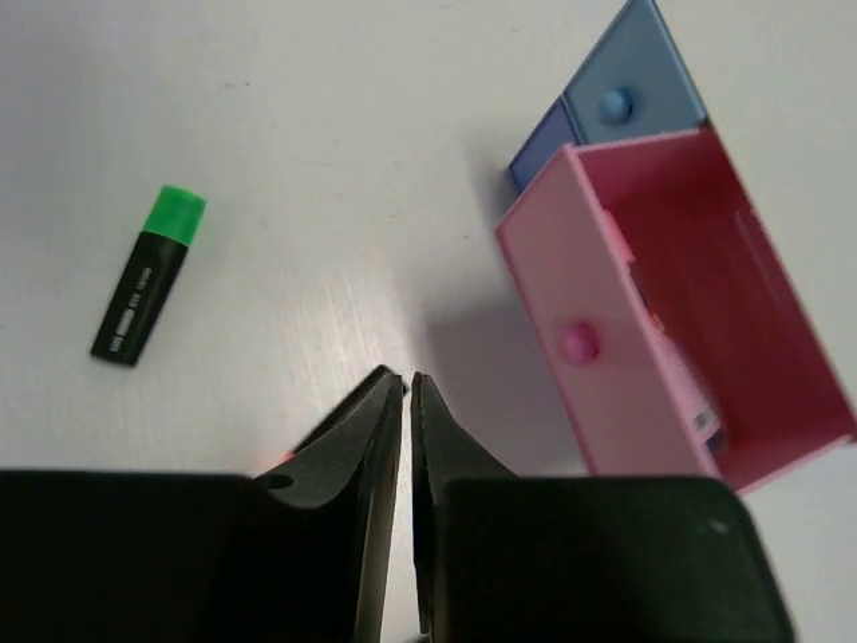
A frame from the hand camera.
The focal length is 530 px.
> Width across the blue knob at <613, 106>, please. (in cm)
1.7 cm
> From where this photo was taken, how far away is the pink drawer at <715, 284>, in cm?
26.7 cm
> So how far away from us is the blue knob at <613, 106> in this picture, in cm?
26.9 cm
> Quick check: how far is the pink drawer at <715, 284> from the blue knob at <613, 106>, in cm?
10.5 cm
